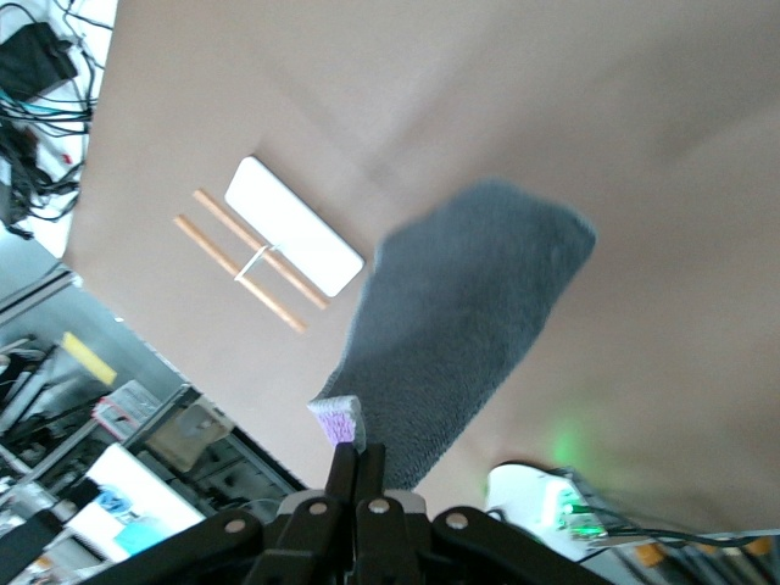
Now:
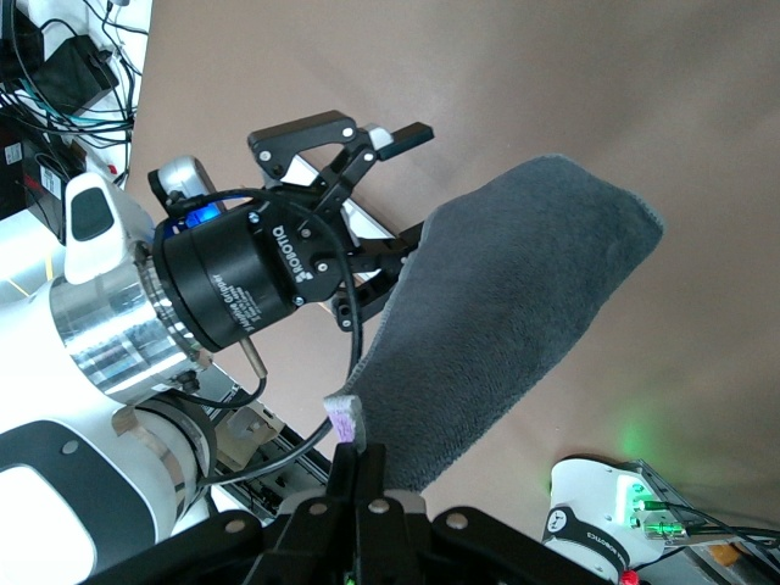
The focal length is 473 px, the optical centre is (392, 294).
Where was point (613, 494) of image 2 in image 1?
[543, 498]
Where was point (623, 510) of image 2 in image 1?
[552, 513]
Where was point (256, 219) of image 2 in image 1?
moved
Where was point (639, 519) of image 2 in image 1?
[566, 522]
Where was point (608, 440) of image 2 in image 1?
[542, 447]
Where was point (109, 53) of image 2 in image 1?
[69, 43]
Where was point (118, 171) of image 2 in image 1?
[74, 161]
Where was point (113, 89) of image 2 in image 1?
[72, 80]
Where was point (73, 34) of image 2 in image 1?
[32, 21]
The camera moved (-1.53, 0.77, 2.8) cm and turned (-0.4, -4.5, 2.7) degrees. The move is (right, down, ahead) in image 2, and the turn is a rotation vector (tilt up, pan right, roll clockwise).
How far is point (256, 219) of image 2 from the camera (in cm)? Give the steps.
Match in image 1: it moved, so can't triangulate
Estimated depth ≈ 27.0 cm
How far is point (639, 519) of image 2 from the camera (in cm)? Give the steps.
Match in image 1: (566, 522)
Lens distortion: small
Without the rotation = (566, 522) rotated by (0.4, 4.5, -2.7) degrees = (620, 516)
Shift in x = 620 - 639 = -19 px
Pixels from centre = 620 - 392 = 228 px
Depth = (focal length · move right - pixels from centre · move ahead) / shift = (473 · (-1.53) - 228 · 2.8) / (-19) = (-723.69 - 638.4) / (-19) = -1362.09 / (-19) = 71.7 cm
